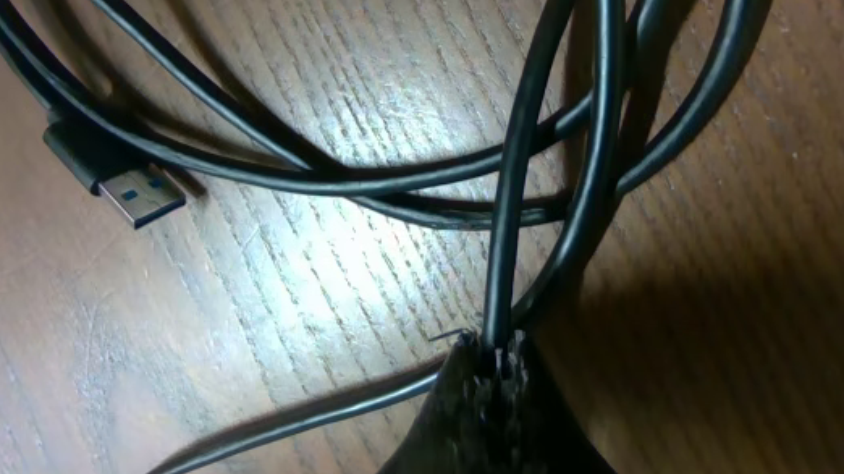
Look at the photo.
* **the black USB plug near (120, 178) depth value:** 12 centimeters
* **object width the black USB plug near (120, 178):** 1 centimeter
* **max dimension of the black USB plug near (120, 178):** 3 centimeters
